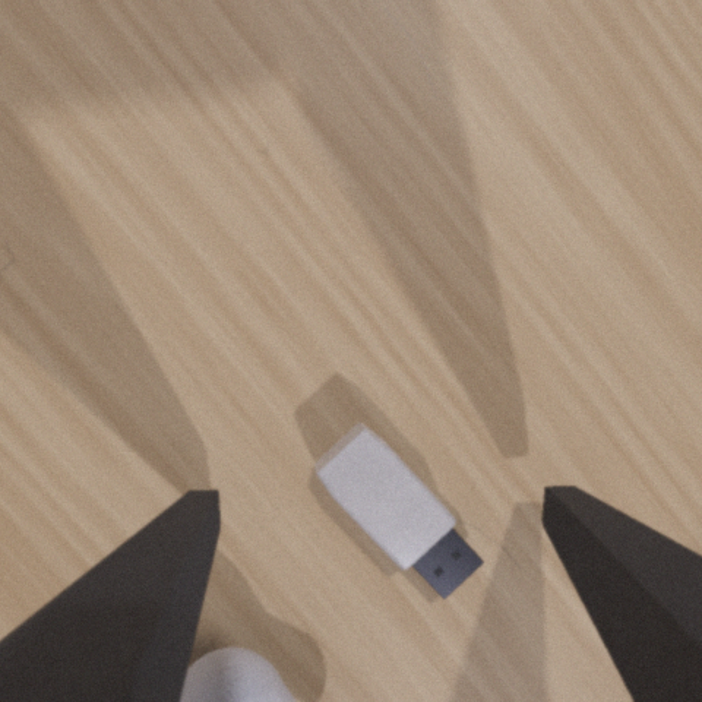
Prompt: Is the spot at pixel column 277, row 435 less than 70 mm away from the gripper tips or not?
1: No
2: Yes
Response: 2

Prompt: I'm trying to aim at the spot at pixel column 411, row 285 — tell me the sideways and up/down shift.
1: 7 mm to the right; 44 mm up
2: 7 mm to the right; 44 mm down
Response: 1

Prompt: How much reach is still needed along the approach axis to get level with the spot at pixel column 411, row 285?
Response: 17 mm

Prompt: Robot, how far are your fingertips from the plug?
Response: 4 mm

